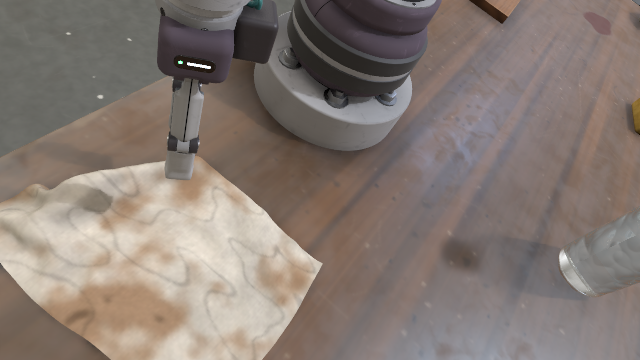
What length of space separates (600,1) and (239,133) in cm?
101.6

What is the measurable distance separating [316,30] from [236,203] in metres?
0.16

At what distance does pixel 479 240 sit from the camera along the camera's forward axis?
1.433ft

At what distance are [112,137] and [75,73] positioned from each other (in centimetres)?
116.1

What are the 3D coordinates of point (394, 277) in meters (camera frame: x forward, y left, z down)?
(0.376, -0.067, 0.087)

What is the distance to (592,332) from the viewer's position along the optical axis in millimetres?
422

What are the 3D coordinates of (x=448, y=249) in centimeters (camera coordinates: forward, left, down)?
(41.6, -12.7, 6.9)

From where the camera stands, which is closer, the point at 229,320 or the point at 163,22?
the point at 163,22

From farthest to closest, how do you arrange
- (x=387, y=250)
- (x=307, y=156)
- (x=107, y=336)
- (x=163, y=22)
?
1. (x=307, y=156)
2. (x=387, y=250)
3. (x=107, y=336)
4. (x=163, y=22)

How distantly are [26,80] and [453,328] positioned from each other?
4.527ft

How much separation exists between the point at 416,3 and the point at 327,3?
74 millimetres

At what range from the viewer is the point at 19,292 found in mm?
271

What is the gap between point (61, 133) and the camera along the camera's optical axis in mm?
341

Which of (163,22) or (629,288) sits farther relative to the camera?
(629,288)

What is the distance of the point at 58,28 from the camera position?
1383 millimetres

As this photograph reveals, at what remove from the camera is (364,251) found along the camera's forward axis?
1.247ft

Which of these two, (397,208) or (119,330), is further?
(397,208)

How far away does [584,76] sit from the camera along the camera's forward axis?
738 mm

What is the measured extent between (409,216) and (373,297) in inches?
3.94

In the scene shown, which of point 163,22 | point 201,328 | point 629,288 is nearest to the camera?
point 163,22

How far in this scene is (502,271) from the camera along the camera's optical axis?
424 mm

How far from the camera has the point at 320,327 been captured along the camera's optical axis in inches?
12.90

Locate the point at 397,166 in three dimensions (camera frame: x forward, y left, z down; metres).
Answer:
(0.454, -0.084, -0.015)
